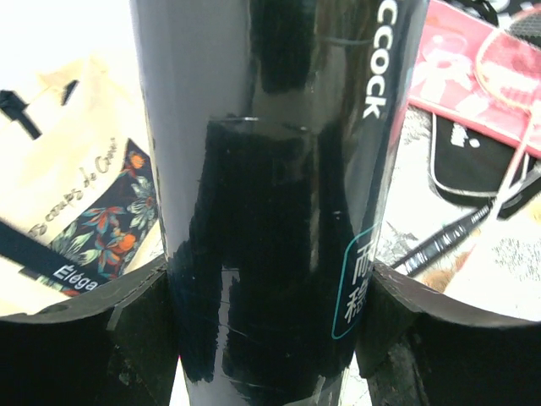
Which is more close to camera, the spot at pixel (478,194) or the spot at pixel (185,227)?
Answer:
the spot at pixel (185,227)
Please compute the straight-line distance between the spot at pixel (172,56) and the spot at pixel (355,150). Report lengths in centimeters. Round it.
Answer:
4 cm
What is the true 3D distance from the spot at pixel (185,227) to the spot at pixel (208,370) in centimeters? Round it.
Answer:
5 cm
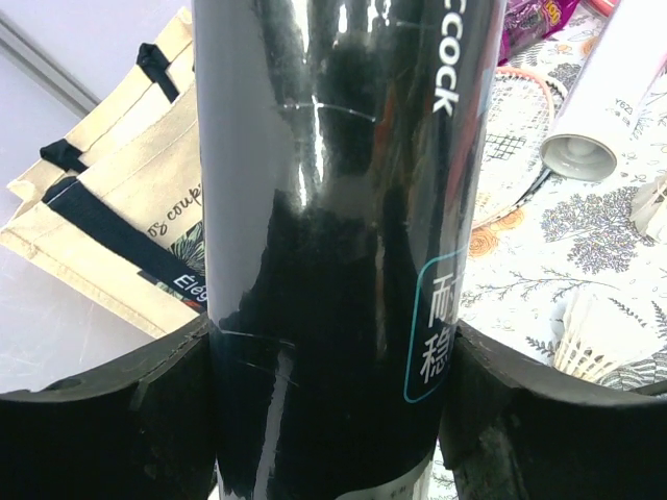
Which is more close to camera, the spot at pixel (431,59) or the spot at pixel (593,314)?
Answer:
the spot at pixel (431,59)
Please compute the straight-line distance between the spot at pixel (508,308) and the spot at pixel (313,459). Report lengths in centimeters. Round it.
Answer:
32 cm
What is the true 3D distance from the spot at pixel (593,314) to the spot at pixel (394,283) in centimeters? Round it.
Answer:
27 cm
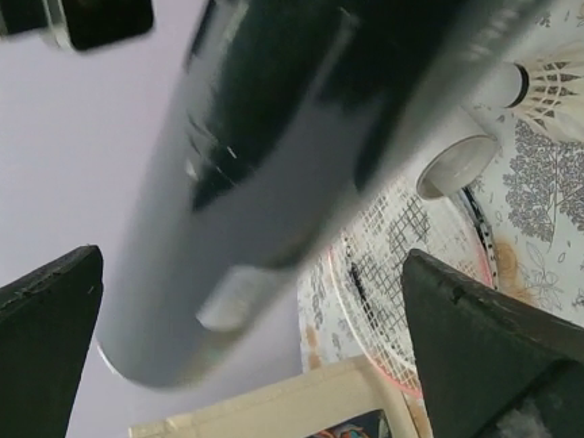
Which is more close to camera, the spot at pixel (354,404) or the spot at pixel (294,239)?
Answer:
the spot at pixel (294,239)
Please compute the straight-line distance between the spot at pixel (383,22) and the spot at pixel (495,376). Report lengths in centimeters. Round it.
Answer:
6 cm
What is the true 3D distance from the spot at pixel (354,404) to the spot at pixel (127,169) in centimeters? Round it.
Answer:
37 cm
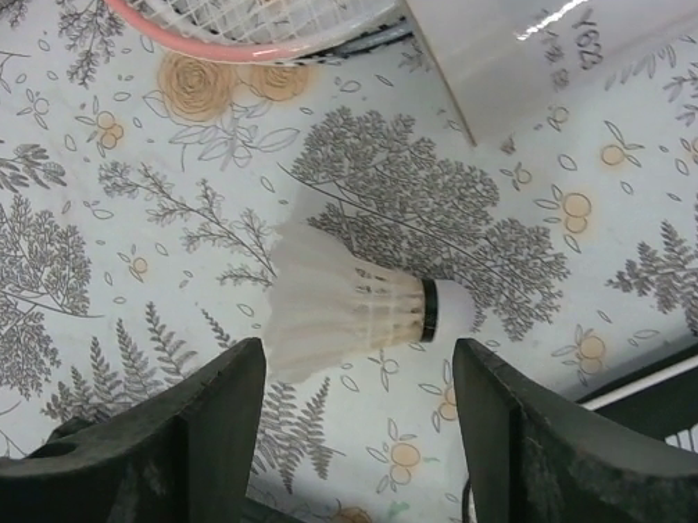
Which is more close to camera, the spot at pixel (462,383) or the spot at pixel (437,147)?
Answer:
the spot at pixel (462,383)
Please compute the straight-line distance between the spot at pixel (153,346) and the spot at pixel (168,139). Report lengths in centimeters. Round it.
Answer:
10 cm
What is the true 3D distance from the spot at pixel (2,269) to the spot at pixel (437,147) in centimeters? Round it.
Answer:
23 cm
